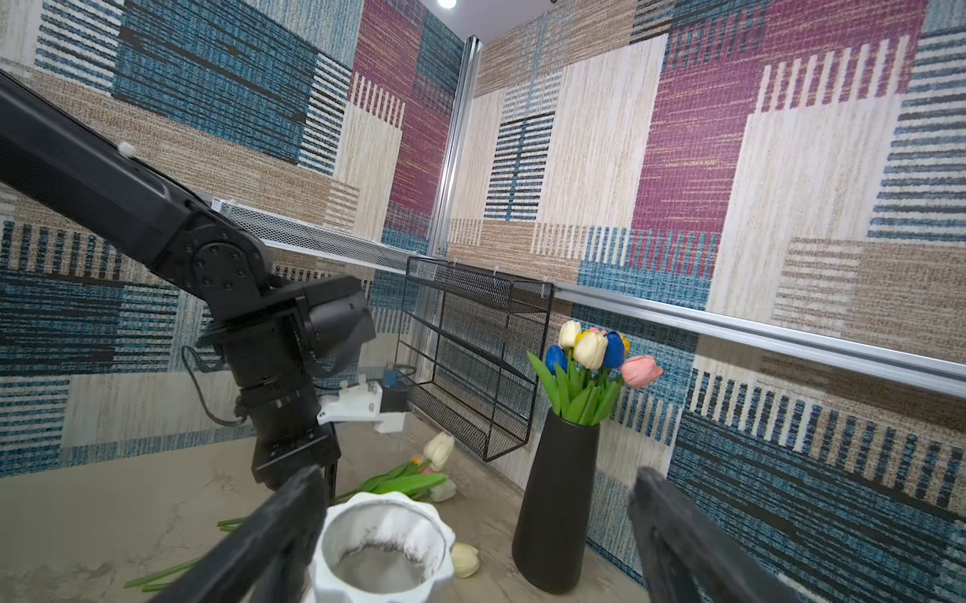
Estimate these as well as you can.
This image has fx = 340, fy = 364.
How far left or right should I steer the arm to line up with the black vase at (555, 509)?
1. 10.7 cm to the left
2. 10.7 cm to the right
2
How much more must the gripper move forward for its fingers to be level with the black vase at (555, 509)?
1. 13.2 cm
2. 4.6 cm
3. 7.8 cm
4. 22.3 cm
4
